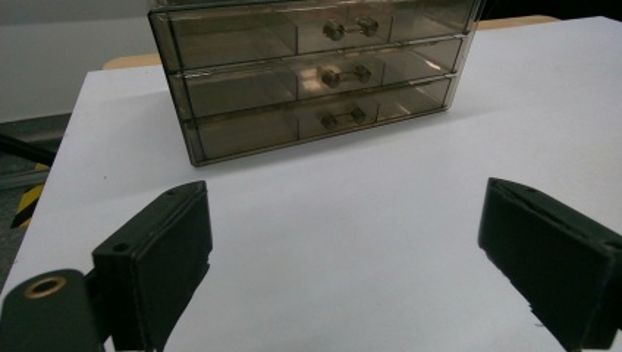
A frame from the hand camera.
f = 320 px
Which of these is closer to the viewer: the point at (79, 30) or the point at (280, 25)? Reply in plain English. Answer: Should be the point at (280, 25).
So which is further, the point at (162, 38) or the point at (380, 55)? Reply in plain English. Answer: That would be the point at (380, 55).
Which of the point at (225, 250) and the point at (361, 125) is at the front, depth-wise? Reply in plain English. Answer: Should be the point at (225, 250).
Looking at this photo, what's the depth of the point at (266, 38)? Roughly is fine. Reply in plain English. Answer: Close to 19 centimetres.
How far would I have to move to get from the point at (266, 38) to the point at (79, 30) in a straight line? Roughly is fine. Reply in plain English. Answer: Somewhere around 126 centimetres.
